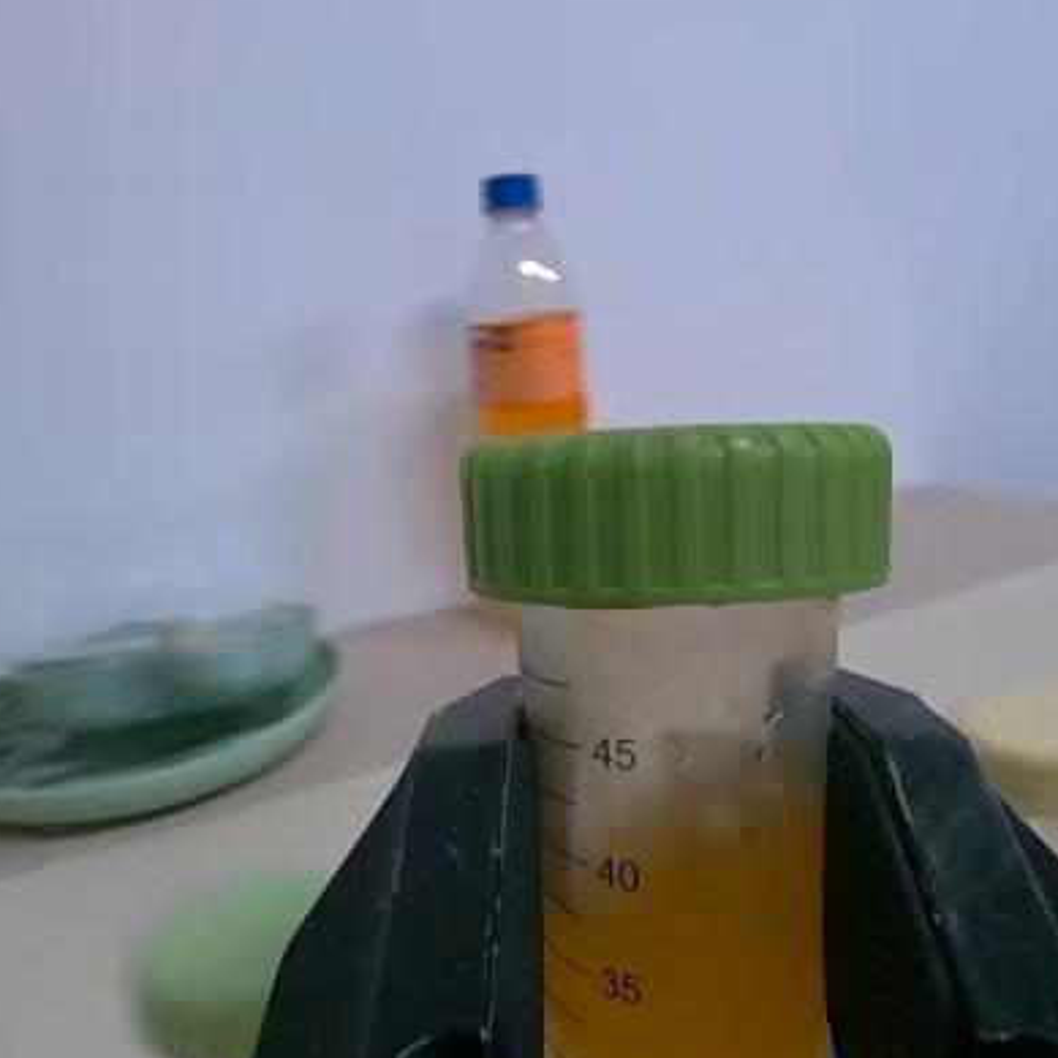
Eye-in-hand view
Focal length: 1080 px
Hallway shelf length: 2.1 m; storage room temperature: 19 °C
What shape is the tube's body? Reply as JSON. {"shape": "cylindrical"}
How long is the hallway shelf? The hallway shelf is 2.1 m long.
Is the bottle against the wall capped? Yes, the bottle has a blue cap on it.
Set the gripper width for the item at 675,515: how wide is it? 12 mm
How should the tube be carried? Upright, with a gentle, steady grip.
